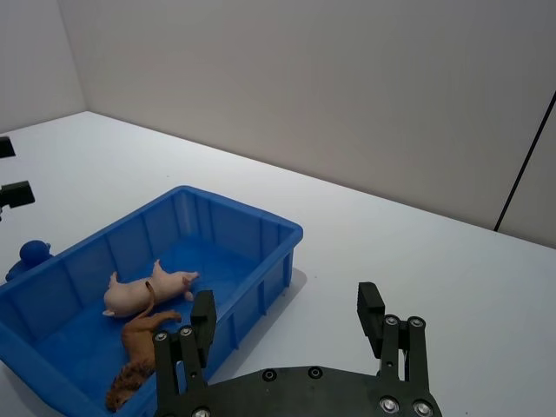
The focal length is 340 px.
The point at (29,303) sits 29.9 cm from the camera.
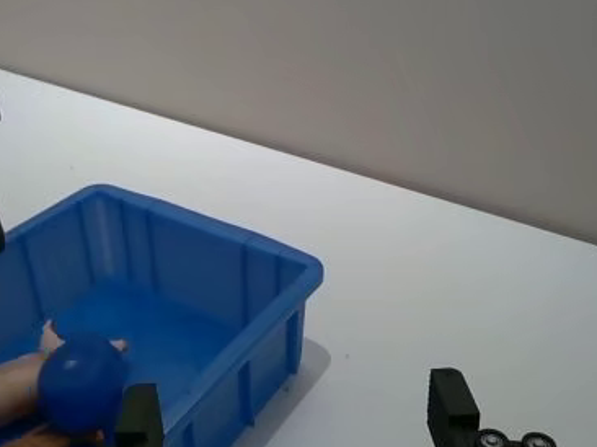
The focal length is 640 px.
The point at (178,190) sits 56.4 cm from the camera.
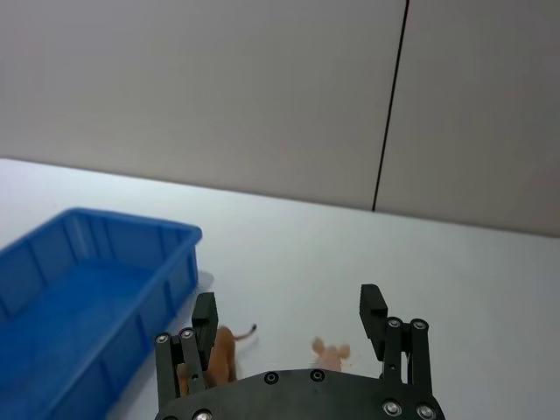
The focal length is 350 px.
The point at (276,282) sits 41.4 cm from the camera.
